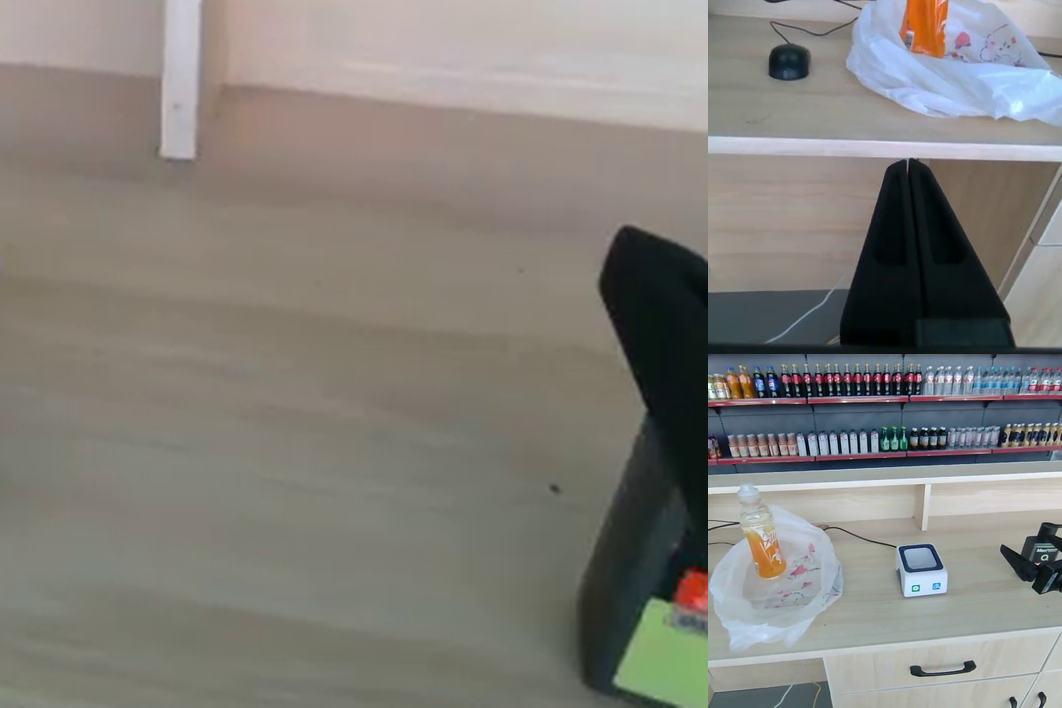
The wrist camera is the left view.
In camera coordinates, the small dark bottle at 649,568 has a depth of 25.2 cm.
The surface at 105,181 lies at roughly 46.2 cm from the camera.
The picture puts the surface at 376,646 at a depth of 27.8 cm.
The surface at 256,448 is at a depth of 33.2 cm.
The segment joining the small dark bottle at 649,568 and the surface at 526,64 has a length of 36.3 cm.
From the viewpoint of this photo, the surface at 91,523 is 29.8 cm away.
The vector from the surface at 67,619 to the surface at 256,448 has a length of 8.9 cm.
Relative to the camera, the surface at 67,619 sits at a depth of 27.0 cm.
